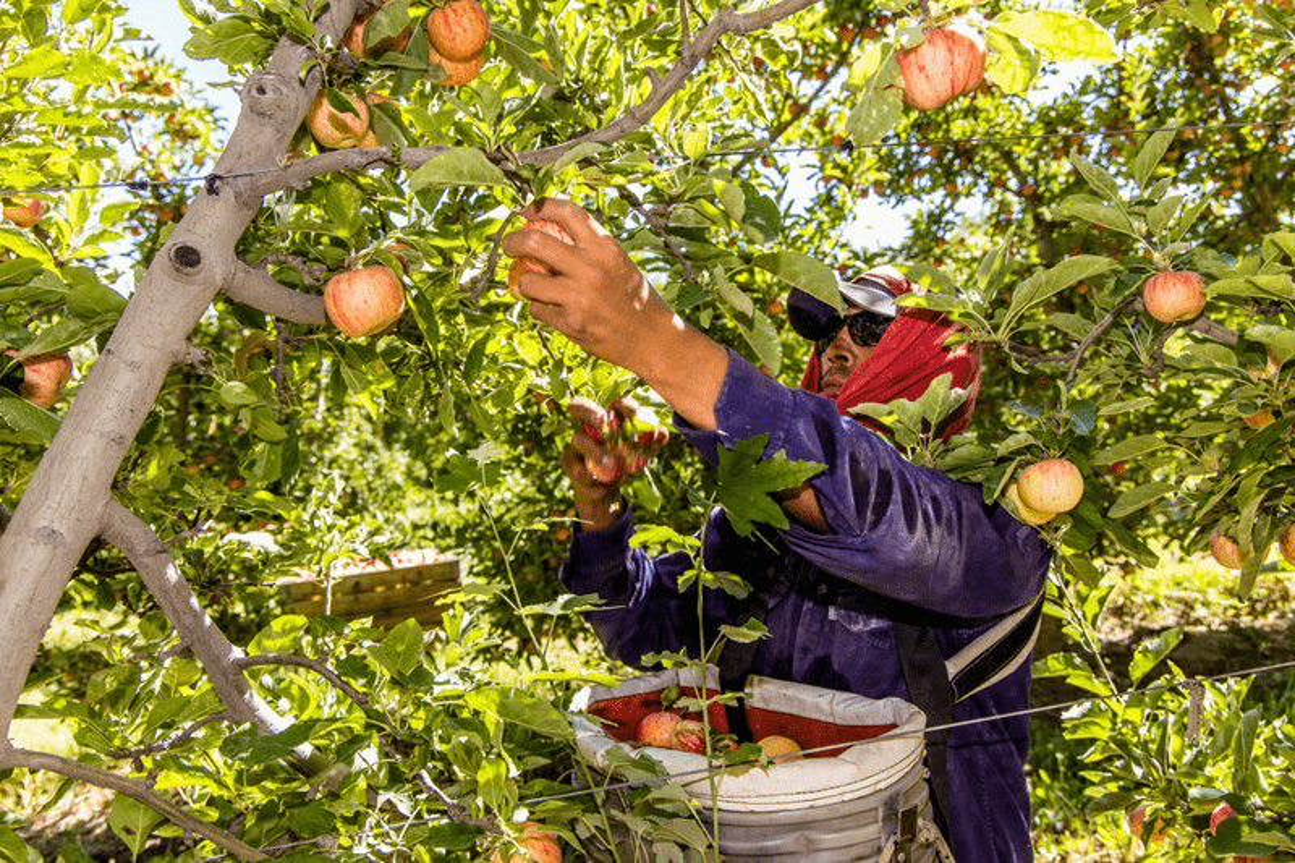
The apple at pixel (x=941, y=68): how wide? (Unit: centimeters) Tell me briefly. My estimate is 8.3 cm.
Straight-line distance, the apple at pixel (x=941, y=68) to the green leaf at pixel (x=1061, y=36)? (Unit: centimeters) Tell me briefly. Roughly 11.3 cm in a straight line.
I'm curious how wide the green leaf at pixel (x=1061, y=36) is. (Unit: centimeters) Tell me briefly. 4.2 cm or so.
